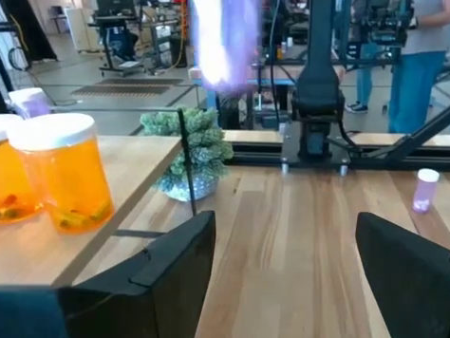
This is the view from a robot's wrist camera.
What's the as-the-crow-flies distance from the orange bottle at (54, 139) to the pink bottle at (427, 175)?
Approximately 436 millimetres.

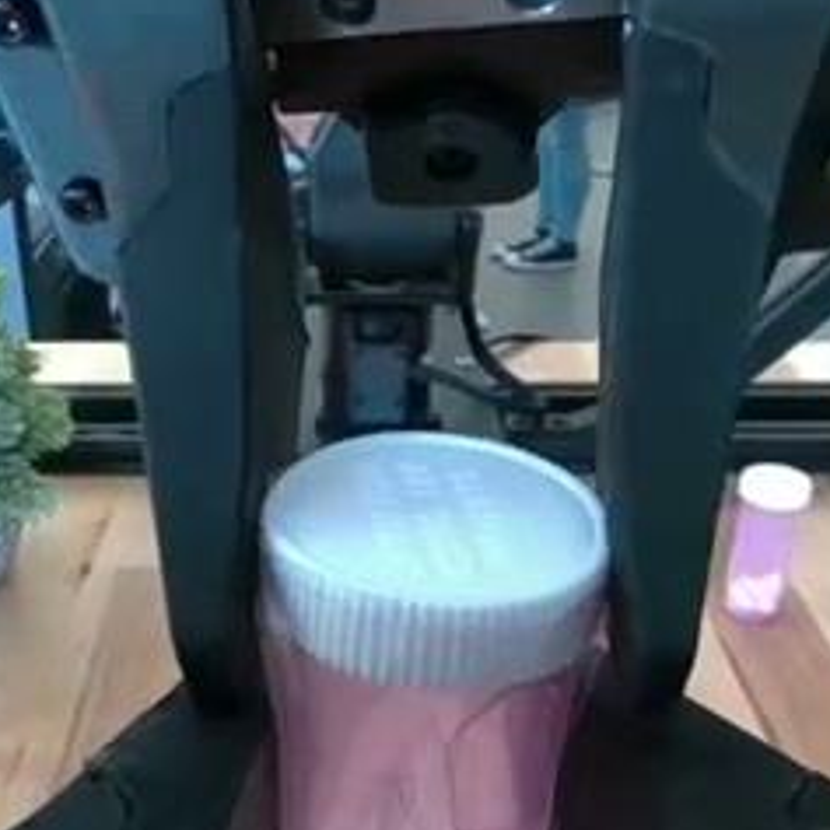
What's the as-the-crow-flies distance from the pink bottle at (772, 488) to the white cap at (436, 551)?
Approximately 401 millimetres.

